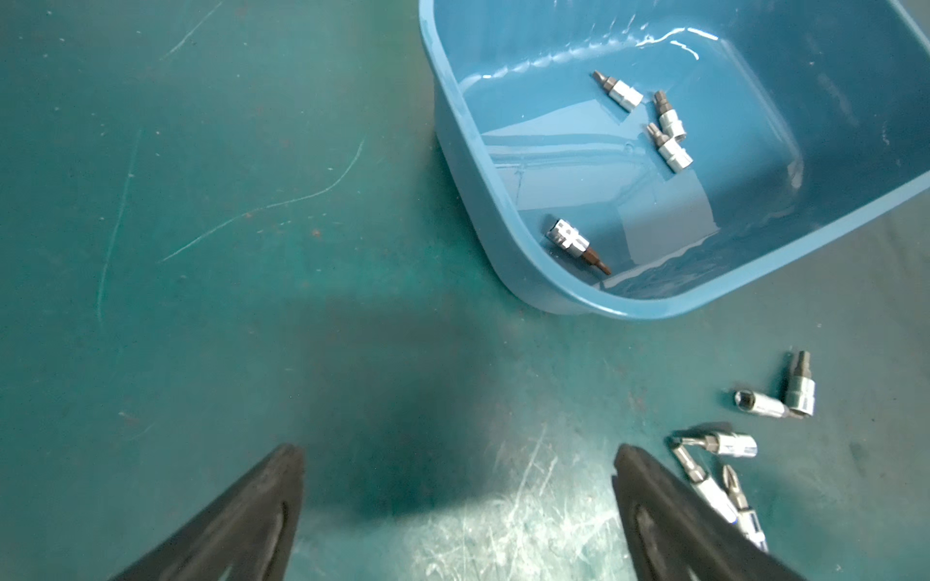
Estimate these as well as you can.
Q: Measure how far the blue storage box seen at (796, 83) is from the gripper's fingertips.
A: Roughly 279 millimetres.
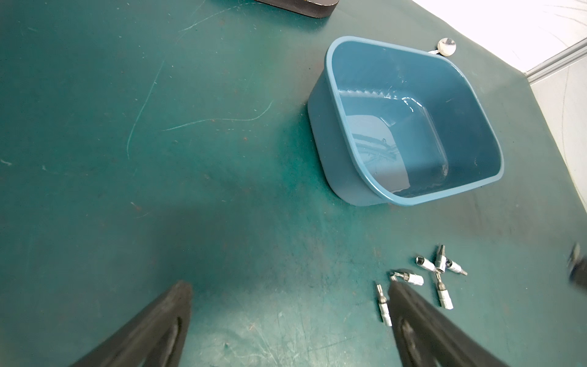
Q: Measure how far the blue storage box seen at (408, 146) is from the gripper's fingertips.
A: Roughly 260 millimetres.
